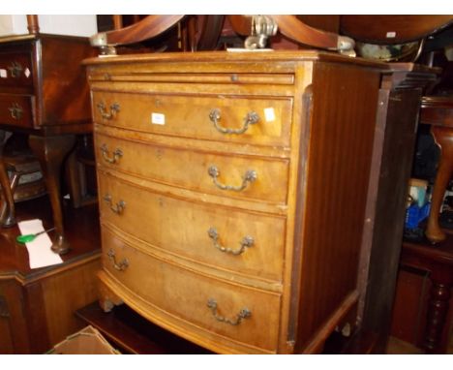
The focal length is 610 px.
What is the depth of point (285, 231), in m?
1.47
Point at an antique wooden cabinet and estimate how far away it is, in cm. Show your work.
Location: (236, 191)
Edges: (210, 54), (265, 351)
Span in pixels = sqrt((265 - 210)**2 + (351 - 54)**2) = 302 px
Real span ~ 77.7 cm
Distance = focal length * real span / span in pixels = 610 * 77.7 / 302 = 156.9 cm
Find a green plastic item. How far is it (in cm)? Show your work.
Location: (31, 236)
Edges: (16, 240), (54, 228)
Span in pixels = sqrt((54 - 16)**2 + (240 - 228)**2) = 40 px
Real span ~ 14.3 cm
Distance = focal length * real span / span in pixels = 610 * 14.3 / 40 = 218.1 cm
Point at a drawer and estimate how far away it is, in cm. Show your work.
Location: (198, 115)
Edges: (94, 107), (289, 123)
Span in pixels = sqrt((289 - 94)**2 + (123 - 107)**2) = 196 px
Real span ~ 48.7 cm
Distance = focal length * real span / span in pixels = 610 * 48.7 / 196 = 151.6 cm
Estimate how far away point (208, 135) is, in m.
1.51
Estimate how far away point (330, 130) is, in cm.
149.0
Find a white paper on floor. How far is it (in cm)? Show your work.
Location: (39, 245)
Edges: (27, 221), (48, 265)
Span in pixels = sqrt((48 - 27)**2 + (265 - 221)**2) = 49 px
Real span ~ 17.1 cm
Distance = focal length * real span / span in pixels = 610 * 17.1 / 49 = 212.9 cm
